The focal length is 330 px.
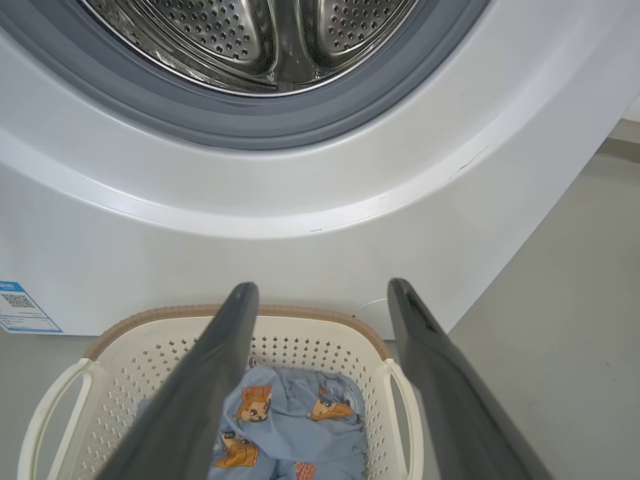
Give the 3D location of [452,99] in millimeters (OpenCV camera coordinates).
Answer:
(97, -103, 233)

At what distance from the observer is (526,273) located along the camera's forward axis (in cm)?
64.3

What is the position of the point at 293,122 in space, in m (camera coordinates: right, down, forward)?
(-0.020, -0.088, 0.244)

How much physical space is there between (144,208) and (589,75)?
353mm

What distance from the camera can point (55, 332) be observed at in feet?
1.35

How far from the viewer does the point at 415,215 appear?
11.56 inches

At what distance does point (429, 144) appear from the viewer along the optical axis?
10.15 inches

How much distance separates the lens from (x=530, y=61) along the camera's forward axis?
213 mm

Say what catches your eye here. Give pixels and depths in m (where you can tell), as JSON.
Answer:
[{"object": "perforated steel drum", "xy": [253, 33]}, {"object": "grey gasket", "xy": [279, 137], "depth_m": 0.252}, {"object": "washing machine", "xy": [307, 253], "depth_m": 0.325}, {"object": "basket", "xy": [173, 353]}, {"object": "clothes", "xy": [300, 413], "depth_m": 0.349}]

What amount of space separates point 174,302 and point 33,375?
0.703 ft

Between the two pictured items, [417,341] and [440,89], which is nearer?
[417,341]

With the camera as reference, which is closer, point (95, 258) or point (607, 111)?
point (607, 111)

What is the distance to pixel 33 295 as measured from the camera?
34.9cm

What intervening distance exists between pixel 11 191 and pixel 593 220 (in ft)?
3.64

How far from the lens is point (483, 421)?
2.38 inches

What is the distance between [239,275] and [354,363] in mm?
165

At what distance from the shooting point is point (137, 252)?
308mm
